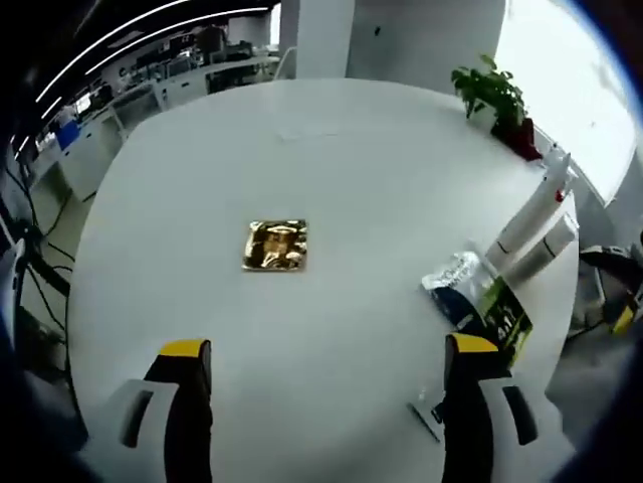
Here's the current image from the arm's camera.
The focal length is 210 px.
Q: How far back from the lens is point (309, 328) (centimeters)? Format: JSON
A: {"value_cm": 17.0}
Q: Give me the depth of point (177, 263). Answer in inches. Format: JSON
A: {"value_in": 7.6}
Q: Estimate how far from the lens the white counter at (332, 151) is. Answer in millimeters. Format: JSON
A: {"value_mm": 336}
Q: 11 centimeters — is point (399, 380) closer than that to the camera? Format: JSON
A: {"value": false}
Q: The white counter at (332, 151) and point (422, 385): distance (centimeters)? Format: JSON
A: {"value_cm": 34.7}
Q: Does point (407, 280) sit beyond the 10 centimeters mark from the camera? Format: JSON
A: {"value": true}
